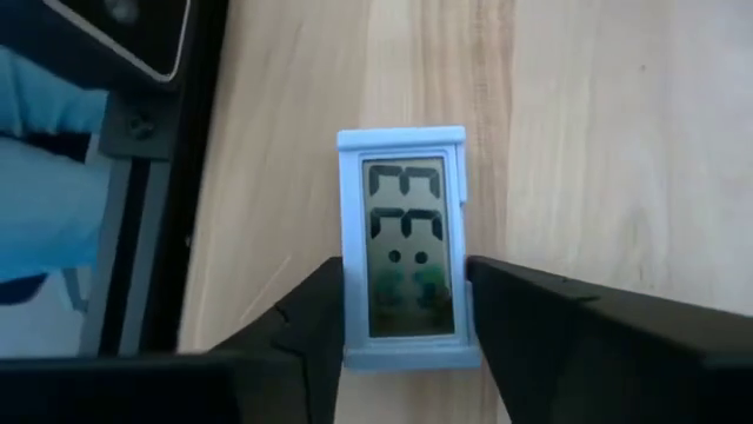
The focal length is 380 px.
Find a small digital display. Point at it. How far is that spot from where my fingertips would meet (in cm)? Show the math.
Where the fingertips would meet: at (412, 274), depth ≈ 10.9 cm
Small digital display: at (404, 181), depth ≈ 10.4 cm
Forward = object depth − fingertip depth = 10.4 − 10.9 = -0.5 cm
Right of the fingertips ≈ -0.3 cm
Down from the fingertips ≈ -2.6 cm
Distance = √(forward² + right² + down²) = √((-0.5)² + (-0.3)² + (-2.6)²) = 2.7 cm
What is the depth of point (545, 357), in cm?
6.6
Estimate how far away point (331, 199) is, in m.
0.12
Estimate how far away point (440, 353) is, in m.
0.10
